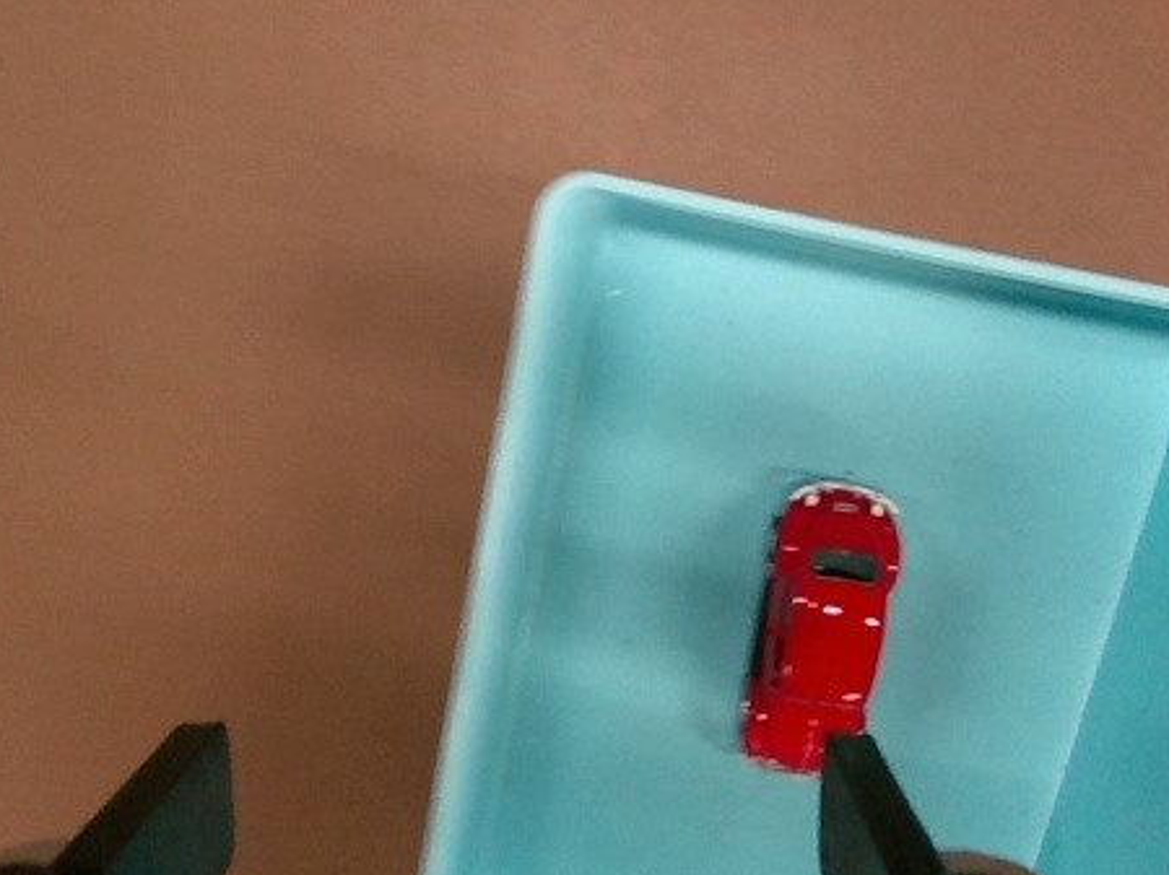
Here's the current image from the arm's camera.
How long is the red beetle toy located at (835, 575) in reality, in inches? 4.2 in.
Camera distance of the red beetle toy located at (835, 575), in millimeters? 352 mm.
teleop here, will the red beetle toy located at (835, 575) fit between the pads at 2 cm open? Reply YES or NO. NO.
